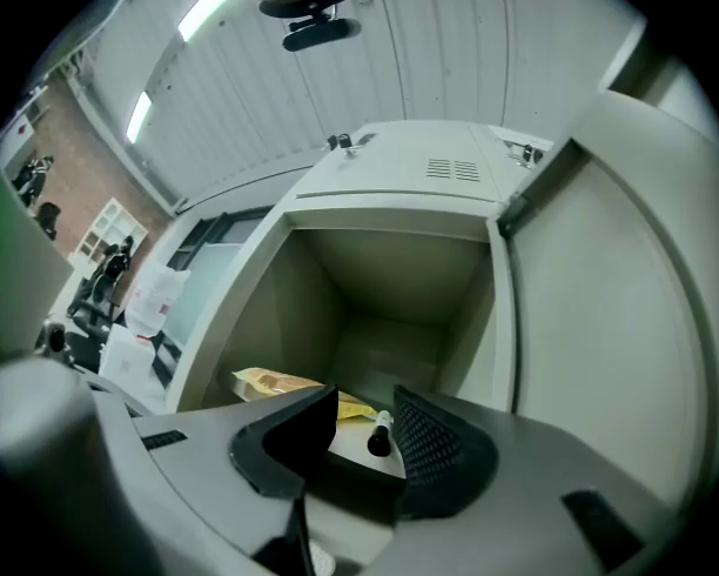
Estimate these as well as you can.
- range to the spot at (x=509, y=230): 12.8 centimetres.
- depth to the spot at (x=482, y=260): 21.2 centimetres.
- which farther the spot at (x=383, y=456) or the spot at (x=296, y=341): The spot at (x=296, y=341).
- camera depth of the spot at (x=354, y=313): 56.6 centimetres.
- measured depth of the spot at (x=335, y=151): 31.5 centimetres.
- 3D distance between the spot at (x=354, y=313) and the spot at (x=416, y=321): 19.8 centimetres.
- straight-line distance the spot at (x=296, y=341) to the spot at (x=482, y=260): 34.7 centimetres.
